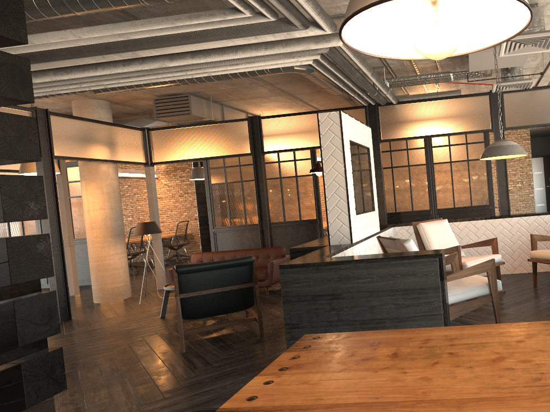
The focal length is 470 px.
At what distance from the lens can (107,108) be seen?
8436mm

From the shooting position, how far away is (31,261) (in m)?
3.61

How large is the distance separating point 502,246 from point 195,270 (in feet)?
13.0

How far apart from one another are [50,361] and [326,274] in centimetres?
185

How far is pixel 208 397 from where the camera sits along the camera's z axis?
3.45m

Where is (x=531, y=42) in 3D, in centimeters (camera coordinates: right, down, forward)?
(255, -170, 429)

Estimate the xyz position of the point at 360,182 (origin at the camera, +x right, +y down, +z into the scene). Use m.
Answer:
(0.88, -0.26, 4.99)

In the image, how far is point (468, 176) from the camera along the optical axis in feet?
25.4

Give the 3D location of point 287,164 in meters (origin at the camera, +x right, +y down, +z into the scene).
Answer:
(0.24, -0.78, 9.12)

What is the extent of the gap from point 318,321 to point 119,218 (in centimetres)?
570

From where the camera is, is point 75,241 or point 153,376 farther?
point 75,241

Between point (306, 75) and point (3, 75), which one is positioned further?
point (306, 75)

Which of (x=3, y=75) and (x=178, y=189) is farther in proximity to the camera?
(x=178, y=189)

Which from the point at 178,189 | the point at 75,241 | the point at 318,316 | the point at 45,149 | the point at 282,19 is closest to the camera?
the point at 318,316

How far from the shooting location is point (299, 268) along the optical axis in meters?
3.45

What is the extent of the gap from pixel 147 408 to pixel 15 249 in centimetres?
129

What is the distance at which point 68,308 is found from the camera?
23.8 ft

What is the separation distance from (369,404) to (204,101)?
7.62 meters

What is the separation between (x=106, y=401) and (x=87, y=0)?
279 centimetres

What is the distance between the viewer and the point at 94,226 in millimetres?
8281

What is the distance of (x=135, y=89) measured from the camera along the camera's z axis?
6.26 m

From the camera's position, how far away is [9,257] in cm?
348

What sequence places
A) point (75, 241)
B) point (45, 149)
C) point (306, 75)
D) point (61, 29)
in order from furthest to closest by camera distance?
point (75, 241) > point (45, 149) > point (306, 75) > point (61, 29)
